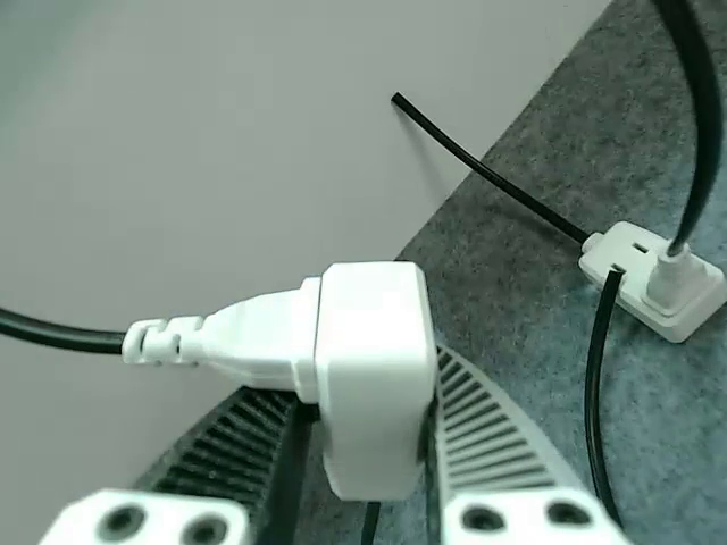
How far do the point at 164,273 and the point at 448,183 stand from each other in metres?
0.168

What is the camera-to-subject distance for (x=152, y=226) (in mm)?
237

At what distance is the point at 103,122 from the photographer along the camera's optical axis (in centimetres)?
20.8

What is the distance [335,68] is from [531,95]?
12.9 centimetres

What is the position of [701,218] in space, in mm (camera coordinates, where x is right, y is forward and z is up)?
(151, 229, 25)

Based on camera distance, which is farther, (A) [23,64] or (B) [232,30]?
(B) [232,30]

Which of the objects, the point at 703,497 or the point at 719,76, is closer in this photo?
the point at 703,497

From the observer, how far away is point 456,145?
281mm

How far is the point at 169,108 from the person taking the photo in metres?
0.218

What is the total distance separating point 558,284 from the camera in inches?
10.08

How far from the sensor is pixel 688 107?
25.8 centimetres

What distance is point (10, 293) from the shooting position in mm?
219

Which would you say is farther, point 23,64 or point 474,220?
point 474,220

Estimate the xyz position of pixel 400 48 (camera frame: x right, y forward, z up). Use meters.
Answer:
(0.018, 0.256, 0.112)

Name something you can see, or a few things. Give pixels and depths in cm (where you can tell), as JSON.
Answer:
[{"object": "white two-prong plug", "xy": [244, 336]}, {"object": "pale wall", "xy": [227, 135], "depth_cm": 23.5}, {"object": "white outlet socket block", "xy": [369, 365], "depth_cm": 9.4}]

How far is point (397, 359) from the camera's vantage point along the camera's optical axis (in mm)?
93

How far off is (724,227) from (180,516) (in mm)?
242

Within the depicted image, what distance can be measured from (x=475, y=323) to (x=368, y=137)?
0.373ft
